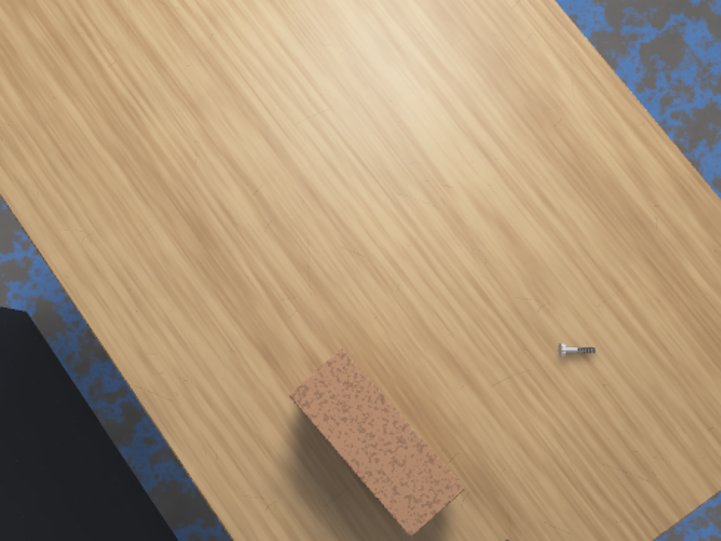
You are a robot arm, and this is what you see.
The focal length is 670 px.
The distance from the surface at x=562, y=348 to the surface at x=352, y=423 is 20.1 centimetres.
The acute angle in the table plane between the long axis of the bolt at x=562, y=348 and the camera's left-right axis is 0°.
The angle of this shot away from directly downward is 9°.
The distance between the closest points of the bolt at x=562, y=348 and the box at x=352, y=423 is 13.5 centimetres.
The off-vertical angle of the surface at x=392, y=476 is 90°.
